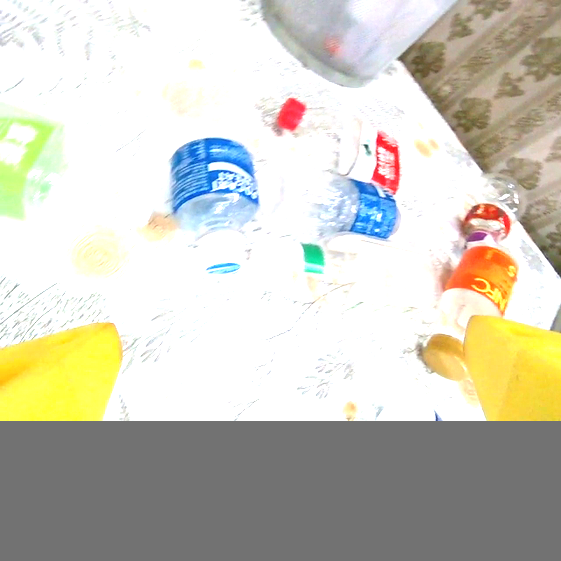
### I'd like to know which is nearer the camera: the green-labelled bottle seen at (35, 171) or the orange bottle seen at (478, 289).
The green-labelled bottle.

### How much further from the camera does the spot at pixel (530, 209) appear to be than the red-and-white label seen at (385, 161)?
24.2 cm.

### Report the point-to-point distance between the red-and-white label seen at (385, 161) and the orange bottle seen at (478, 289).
16.3 cm.

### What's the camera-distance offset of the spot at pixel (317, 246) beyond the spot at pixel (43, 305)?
6.8 cm.

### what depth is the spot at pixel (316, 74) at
47.2 cm.

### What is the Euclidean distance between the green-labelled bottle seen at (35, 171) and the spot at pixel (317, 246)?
18.8 cm.

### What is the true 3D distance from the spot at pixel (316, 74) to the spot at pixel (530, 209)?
48.2 cm.

